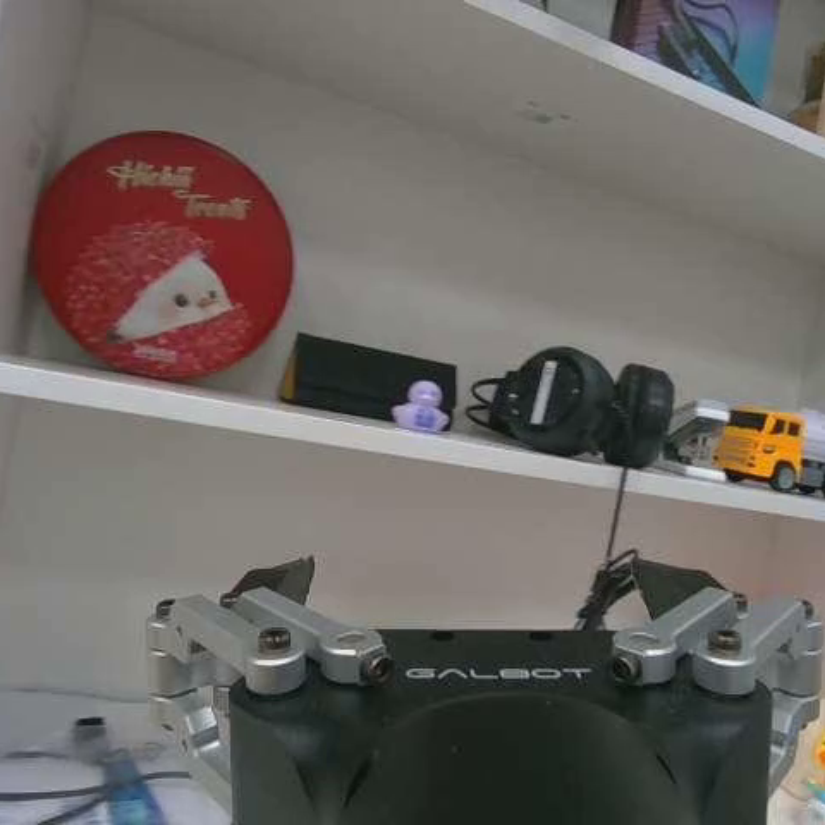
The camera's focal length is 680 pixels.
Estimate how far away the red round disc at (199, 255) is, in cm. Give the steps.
True size ≈ 21.4 cm
Opposite edges: (31, 255), (291, 255)
Size in pixels = 291 - 31 = 260 px
Distance = focal length × true size / size in pixels = 680 × 21.4 / 260 = 56.0 cm
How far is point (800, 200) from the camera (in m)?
0.748
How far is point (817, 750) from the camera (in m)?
0.706
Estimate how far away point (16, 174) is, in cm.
49.4
